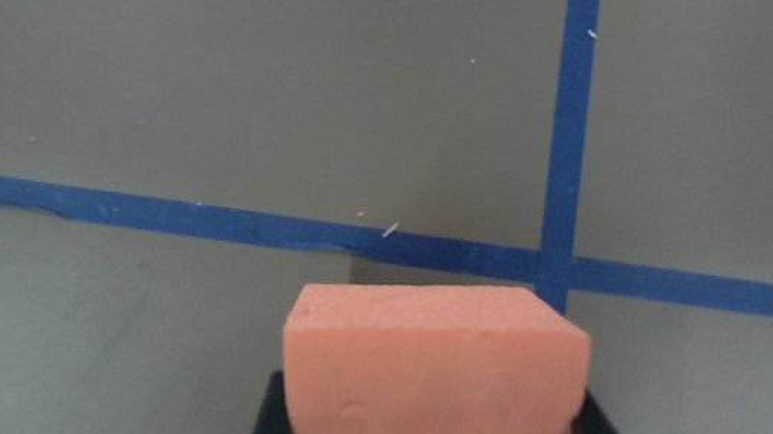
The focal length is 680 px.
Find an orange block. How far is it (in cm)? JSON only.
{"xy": [434, 396], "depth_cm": 12.2}
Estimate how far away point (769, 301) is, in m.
0.20
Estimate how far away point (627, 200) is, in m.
0.20
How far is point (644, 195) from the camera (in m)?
0.20
